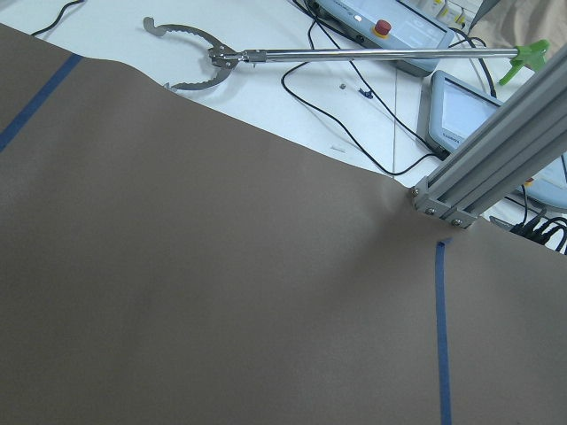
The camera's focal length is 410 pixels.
> Estimate how far the spot at (462, 374) lies from the spot at (345, 181) in the physical scene. I need it in centimetres. Leave out the unit.
20.9
> i need the depth for the spot at (523, 338)
I need it in centimetres. Leave out the unit.
40.0
> Which object lies further away from the lens, the spot at (462, 374) or the spot at (422, 224)?
spot at (422, 224)
> Farther one, the spot at (190, 75) or the spot at (345, 181)?
spot at (190, 75)
> Report the point-to-point distance between the spot at (523, 338) and the spot at (422, 224). I need it in centimetres. Leave out the unit.
14.5
> Is the spot at (338, 328) less than 80 cm out from the lens?
yes
